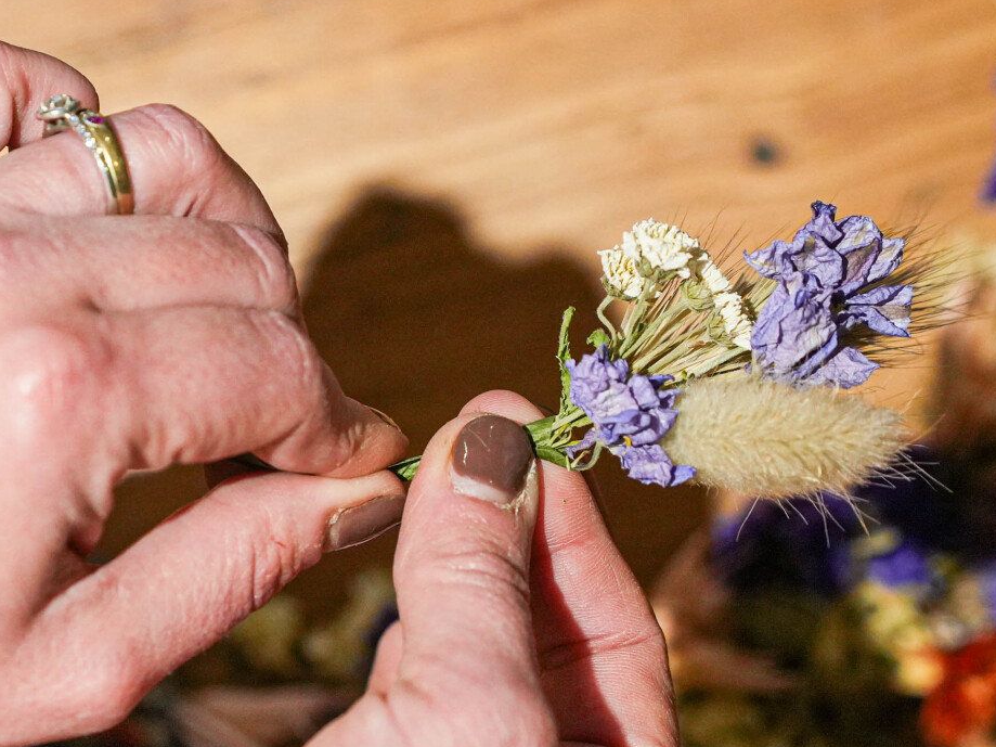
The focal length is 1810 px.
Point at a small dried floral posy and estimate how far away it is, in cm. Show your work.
Position in the image: (738, 361)
Edge pixels: (397, 468), (912, 318)
Apparent span = √((912 − 397)² + (468 − 318)²) = 536 px
Physical span ≈ 9.3 cm
Depth = focal length × physical span / apparent span = 1810 × 9.3 / 536 = 31.4 cm
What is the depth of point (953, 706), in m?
0.43
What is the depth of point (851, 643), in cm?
44.2
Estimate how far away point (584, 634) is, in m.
0.33
